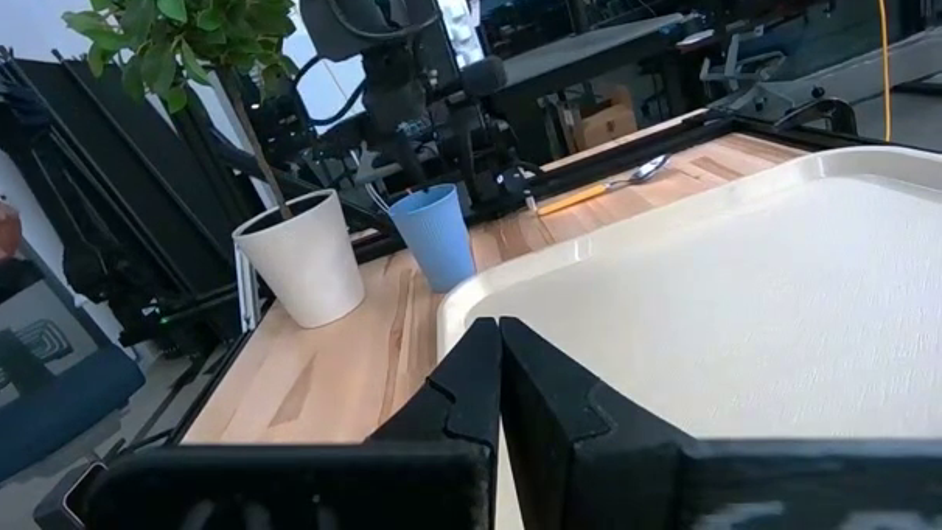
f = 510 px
The distance between the lens and the tray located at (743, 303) is 378 millimeters.
The side of the gripper that the tray is on is the right.
